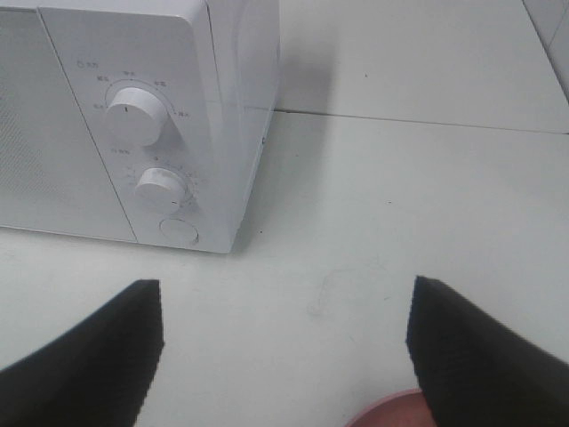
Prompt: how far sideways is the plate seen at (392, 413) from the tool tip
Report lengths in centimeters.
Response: 8.2 centimeters right or so.

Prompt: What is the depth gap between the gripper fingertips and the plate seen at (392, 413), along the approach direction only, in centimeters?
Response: 14.6 centimeters in the pointing direction.

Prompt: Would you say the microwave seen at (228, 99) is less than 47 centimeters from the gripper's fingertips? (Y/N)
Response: Y

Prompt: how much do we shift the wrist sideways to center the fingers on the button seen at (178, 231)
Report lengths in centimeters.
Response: About 9.2 centimeters left.

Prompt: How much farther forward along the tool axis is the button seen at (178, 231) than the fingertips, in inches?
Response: 10.6 inches.

